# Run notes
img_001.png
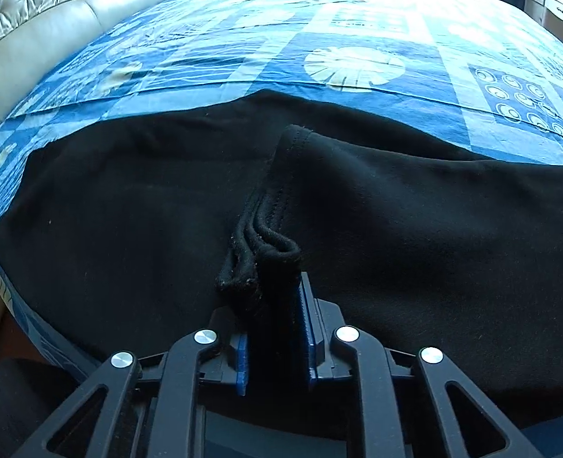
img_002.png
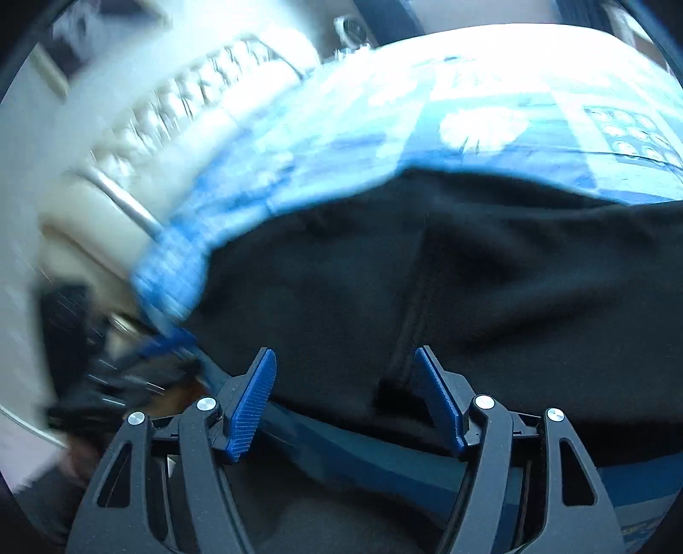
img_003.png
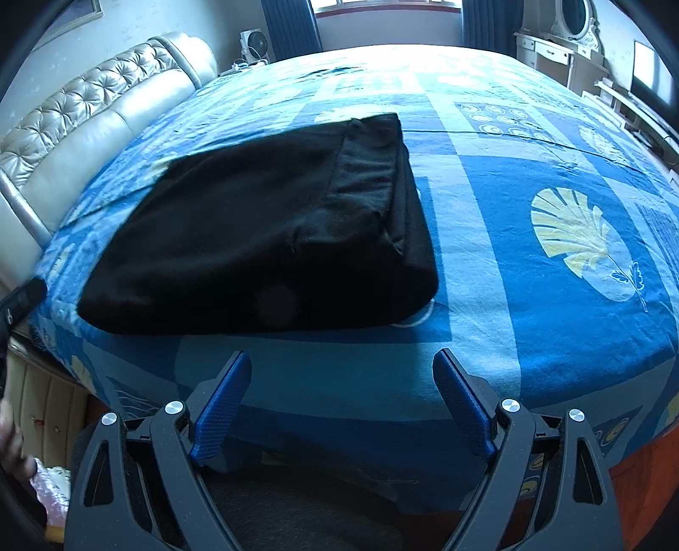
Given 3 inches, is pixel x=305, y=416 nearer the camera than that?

no

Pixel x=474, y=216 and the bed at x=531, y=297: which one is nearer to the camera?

bed at x=531, y=297

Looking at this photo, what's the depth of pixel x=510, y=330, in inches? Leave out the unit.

4.4

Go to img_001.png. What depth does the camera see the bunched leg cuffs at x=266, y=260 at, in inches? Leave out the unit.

4.2

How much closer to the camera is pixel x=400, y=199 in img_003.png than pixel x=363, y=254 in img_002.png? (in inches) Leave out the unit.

2.7

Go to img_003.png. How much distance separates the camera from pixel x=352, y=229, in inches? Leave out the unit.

4.3

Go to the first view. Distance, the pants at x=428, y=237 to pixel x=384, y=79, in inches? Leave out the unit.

8.2

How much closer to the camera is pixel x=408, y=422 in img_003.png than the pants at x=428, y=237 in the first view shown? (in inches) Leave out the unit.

0.9

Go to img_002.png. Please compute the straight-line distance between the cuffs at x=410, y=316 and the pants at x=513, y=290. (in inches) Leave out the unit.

2.7

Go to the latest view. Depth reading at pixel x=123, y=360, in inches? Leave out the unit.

5.8

